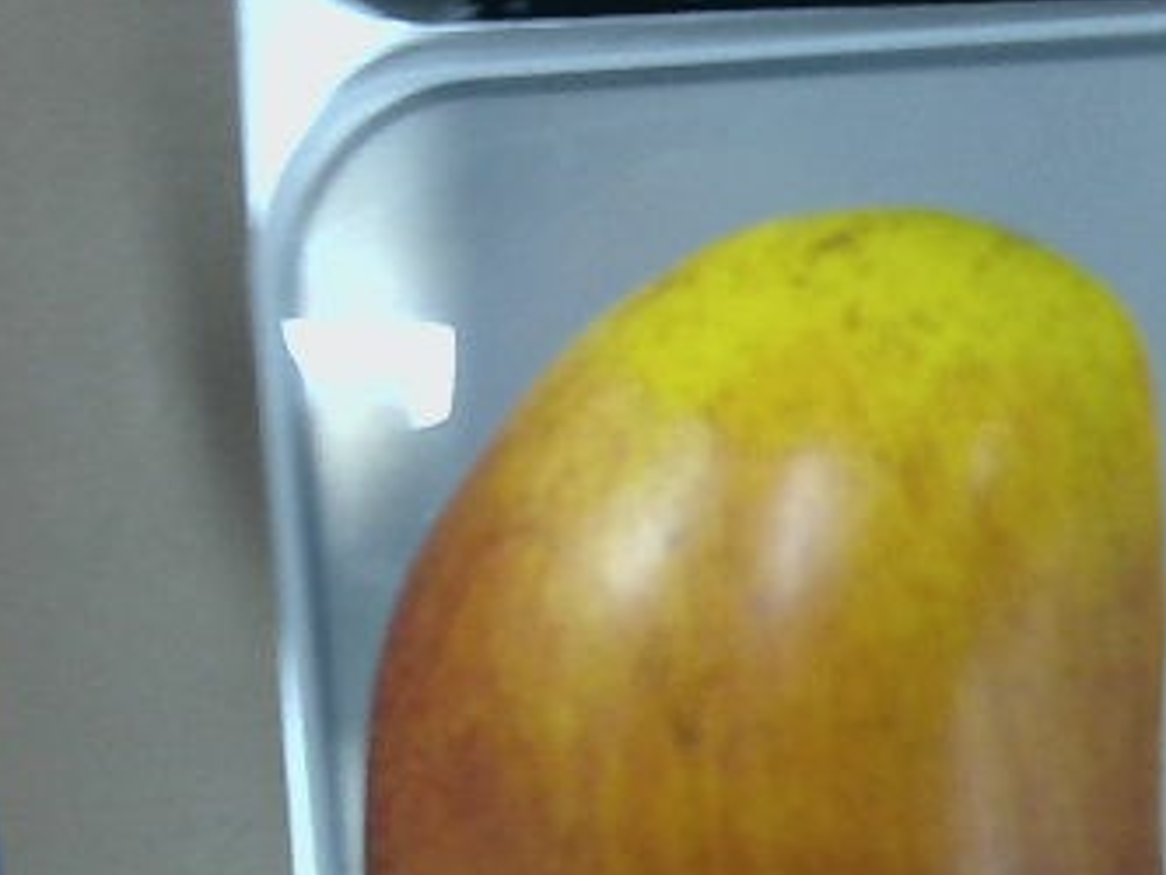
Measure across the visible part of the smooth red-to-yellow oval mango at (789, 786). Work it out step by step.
Physical span ≈ 6.2 cm
Edges: (370, 798), (1157, 777)
Apparent span = sqrt((1157 - 370)^2 + (798 - 777)^2) = 787 px
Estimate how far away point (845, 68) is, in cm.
18.2
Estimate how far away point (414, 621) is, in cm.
12.9
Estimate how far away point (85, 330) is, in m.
0.201
